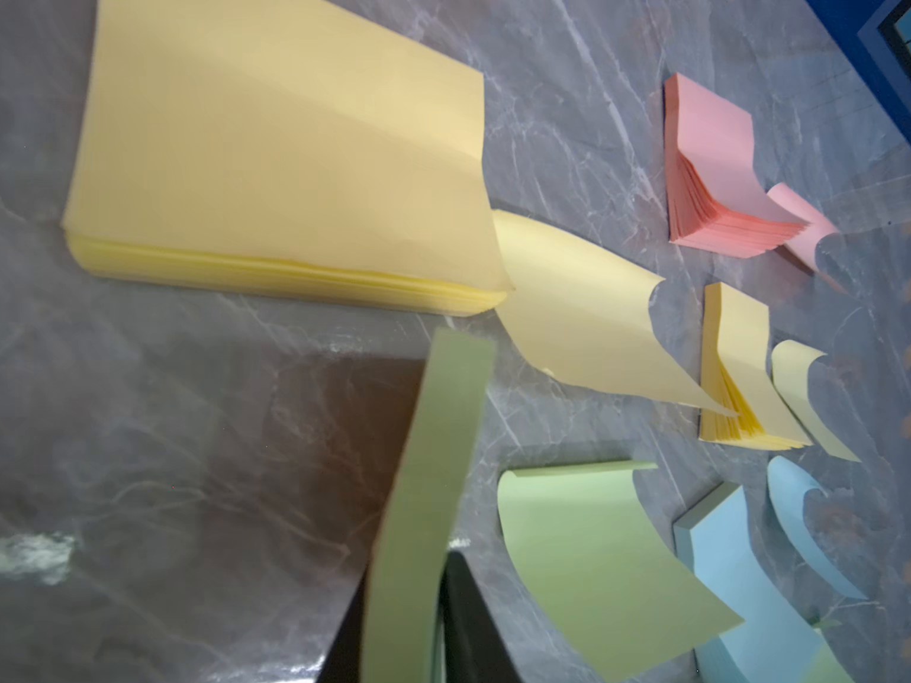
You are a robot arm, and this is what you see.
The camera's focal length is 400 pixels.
If objects in the photo were listed from top to bottom, which of the curled top page @ x=575, y=319 or the green page @ x=591, y=541 would come later? Answer: the green page
If the curled top page @ x=575, y=319 and the long yellow page @ x=283, y=134 were packed into a tray keeping their left-to-right order from the photo, which end would the long yellow page @ x=283, y=134 go in, right or left? Answer: left
Suppose the green page @ x=591, y=541 were carried across to the other side of the gripper. Would the gripper then be to the right of it, as the camera sees it? Answer: yes
Cutting a strip off one side of this photo to lose the curled top page @ x=575, y=319 but keep the long yellow page @ x=283, y=134, which side should I cut, left or right? Answer: right
